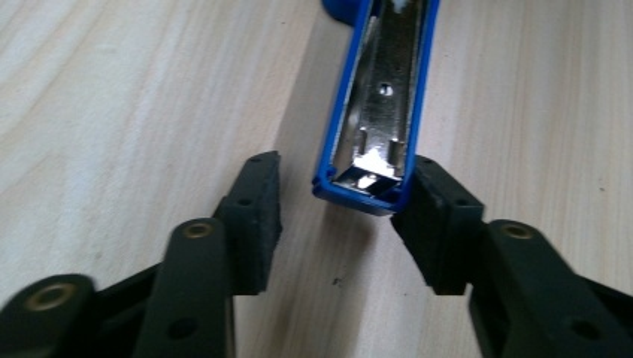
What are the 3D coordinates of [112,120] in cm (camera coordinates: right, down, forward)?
(-6.8, -2.0, 10.7)

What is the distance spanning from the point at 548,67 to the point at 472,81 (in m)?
0.048

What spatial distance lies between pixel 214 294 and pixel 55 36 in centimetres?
11.4

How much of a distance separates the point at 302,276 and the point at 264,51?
85 mm

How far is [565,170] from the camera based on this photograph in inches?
5.72

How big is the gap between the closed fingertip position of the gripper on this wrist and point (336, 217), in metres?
0.013

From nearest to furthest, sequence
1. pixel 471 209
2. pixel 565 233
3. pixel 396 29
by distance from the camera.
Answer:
1. pixel 471 209
2. pixel 396 29
3. pixel 565 233

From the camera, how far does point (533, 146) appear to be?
0.144 m

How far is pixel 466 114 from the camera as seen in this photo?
14.0cm

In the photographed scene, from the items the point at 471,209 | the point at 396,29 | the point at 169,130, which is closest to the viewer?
the point at 471,209

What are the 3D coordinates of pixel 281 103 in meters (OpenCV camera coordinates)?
(-0.013, -0.028, 0.122)

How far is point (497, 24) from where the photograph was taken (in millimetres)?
157

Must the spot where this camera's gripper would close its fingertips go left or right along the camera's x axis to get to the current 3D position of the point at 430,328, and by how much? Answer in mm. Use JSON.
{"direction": "right", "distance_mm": 31}

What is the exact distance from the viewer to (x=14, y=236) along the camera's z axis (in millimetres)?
93

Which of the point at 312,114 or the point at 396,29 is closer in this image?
the point at 396,29

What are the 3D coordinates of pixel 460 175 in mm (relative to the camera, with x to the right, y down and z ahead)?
(59, -2, 132)

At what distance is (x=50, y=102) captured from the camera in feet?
0.342

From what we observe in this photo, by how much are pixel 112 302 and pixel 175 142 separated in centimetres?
6.2

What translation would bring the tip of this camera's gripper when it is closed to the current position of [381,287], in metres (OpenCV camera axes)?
(0.013, 0.036, 0.003)

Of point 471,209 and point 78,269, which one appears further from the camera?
point 78,269

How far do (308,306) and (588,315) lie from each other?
0.076 meters

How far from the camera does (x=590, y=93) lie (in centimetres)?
16.1

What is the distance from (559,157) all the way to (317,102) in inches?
4.49

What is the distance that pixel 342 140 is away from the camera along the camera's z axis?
0.261 ft

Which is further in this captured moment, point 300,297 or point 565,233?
point 565,233

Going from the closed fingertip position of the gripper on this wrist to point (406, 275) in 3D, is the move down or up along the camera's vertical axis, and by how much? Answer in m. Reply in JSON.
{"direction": "down", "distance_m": 0.033}

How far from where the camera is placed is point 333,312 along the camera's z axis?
108 mm
